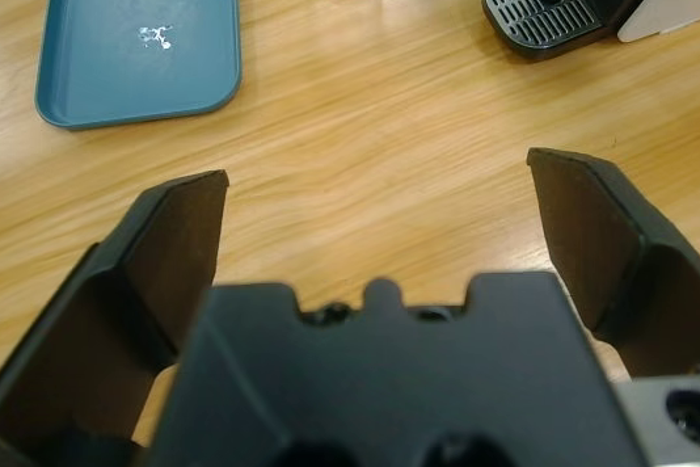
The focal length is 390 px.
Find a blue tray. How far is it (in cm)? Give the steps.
Location: (143, 36)
Opposite edges: (47, 16), (237, 4)
Apparent size = sqrt((237 - 47)^2 + (16 - 4)^2) = 190 px
Real size: about 17.0 cm
Depth = focal length * real size / apparent size = 390 * 17.0 / 190 = 34.9 cm
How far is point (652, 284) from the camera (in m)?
0.075
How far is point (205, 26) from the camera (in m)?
0.342
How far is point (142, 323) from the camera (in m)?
0.080
